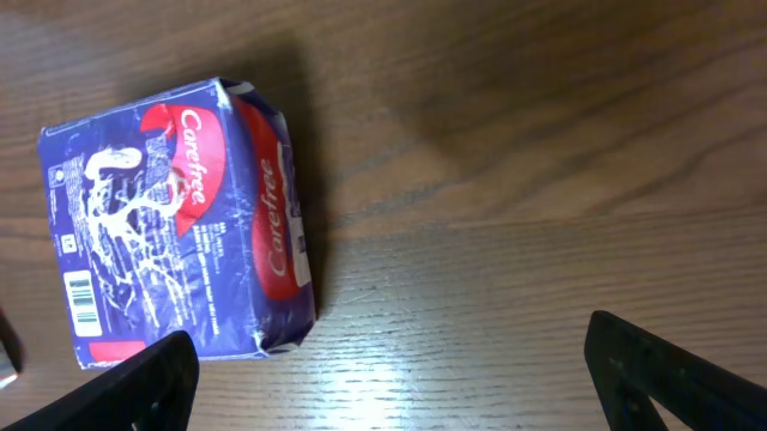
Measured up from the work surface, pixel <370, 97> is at 0.000 metres.
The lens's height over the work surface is 0.200 metres.
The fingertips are 0.110 metres off the work surface.
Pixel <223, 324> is 0.055 metres above the work surface.
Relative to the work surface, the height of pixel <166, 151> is 0.057 metres.
